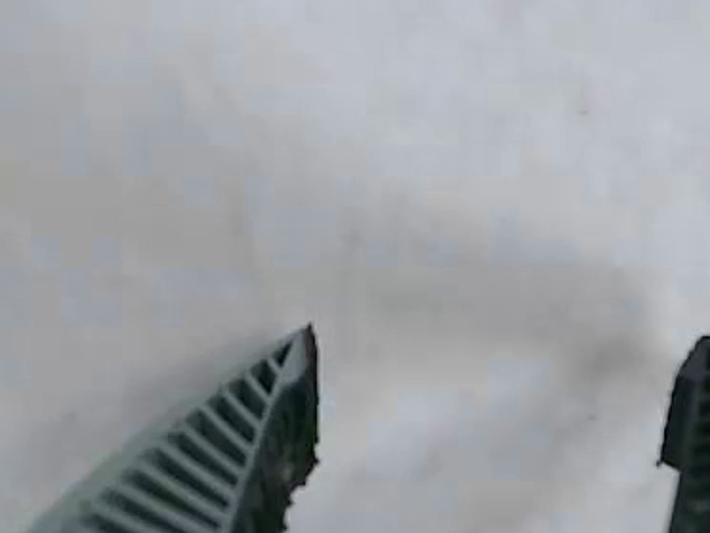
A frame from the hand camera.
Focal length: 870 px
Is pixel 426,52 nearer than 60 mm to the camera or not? no
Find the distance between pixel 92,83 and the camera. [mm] about 125 mm
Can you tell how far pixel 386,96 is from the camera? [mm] about 127 mm
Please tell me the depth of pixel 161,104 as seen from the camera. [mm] about 126 mm
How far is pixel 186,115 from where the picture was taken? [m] about 0.127 m
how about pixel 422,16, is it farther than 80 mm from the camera yes
